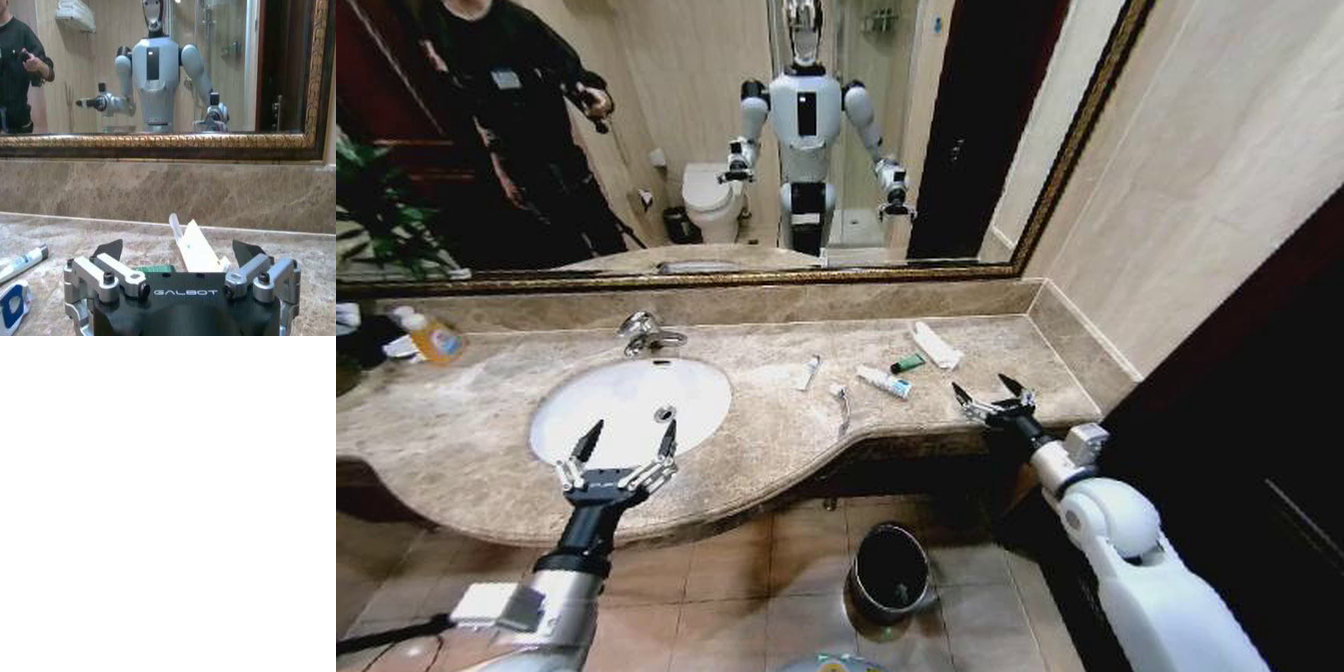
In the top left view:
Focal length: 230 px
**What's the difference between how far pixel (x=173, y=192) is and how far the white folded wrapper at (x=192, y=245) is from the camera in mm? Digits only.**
122

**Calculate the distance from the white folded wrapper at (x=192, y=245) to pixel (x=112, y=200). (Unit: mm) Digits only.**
258

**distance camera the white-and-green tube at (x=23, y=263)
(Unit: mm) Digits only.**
450

